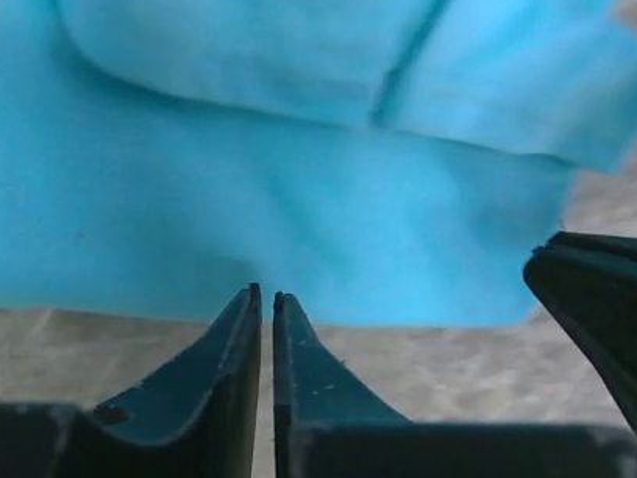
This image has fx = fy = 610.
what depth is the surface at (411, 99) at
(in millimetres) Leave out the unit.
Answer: 178
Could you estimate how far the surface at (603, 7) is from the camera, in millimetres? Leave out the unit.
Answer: 224
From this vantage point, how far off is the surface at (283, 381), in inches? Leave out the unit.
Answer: 3.7
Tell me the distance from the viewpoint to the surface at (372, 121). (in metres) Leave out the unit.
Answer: 0.180
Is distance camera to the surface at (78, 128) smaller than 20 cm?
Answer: yes
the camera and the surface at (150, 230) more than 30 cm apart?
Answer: no
